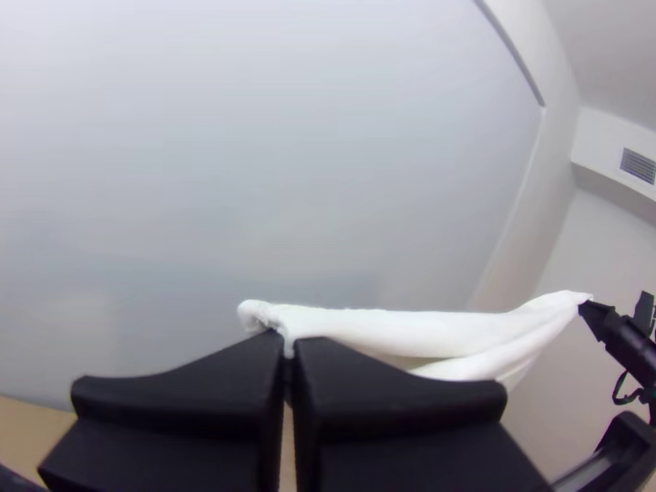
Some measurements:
Q: Need depth of the surface at <289, 170> from the camera. [metres]
A: approximately 0.513 m
Q: The surface at <400, 124> and the surface at <88, 281>: which of them is farther from the lens?
A: the surface at <400, 124>
Q: The surface at <212, 329> and the surface at <410, 165>: which one is nearer to the camera?
A: the surface at <212, 329>
Q: Give me the depth of the surface at <451, 66>. [metres]
A: approximately 0.608 m
Q: Estimate the real-world distance between the surface at <451, 66> and the surface at <410, 165>. [metres]
A: approximately 0.273 m
Q: Judge whether the surface at <260, 195> lies more than 0.4 m away from the camera. Reply YES or NO.
A: YES
